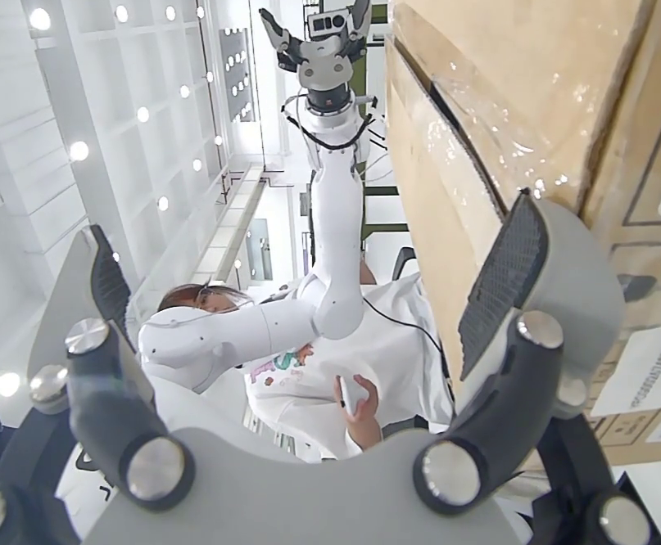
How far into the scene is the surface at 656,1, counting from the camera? 0.052 m
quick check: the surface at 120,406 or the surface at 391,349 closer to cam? the surface at 120,406
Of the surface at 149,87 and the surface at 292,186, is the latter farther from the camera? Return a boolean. true
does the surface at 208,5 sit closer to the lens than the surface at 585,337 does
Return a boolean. false
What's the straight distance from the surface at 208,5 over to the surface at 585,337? 8.615 m
